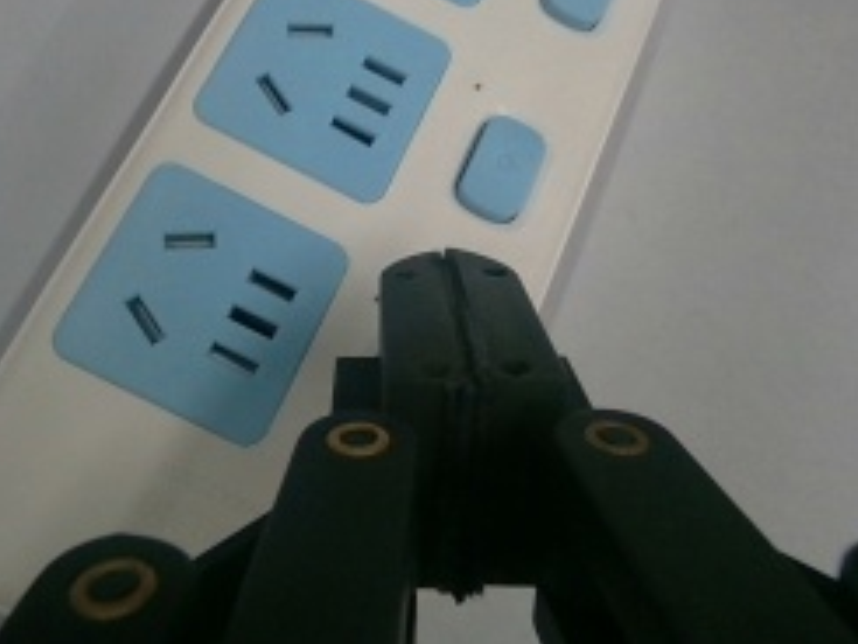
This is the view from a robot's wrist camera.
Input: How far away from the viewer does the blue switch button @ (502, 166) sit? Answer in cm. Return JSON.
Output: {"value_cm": 13}
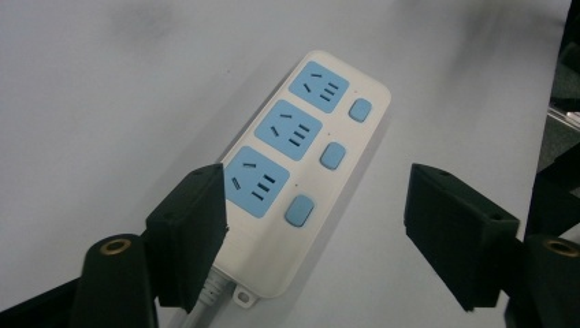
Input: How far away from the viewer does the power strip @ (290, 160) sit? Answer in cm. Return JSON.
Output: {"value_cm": 18}
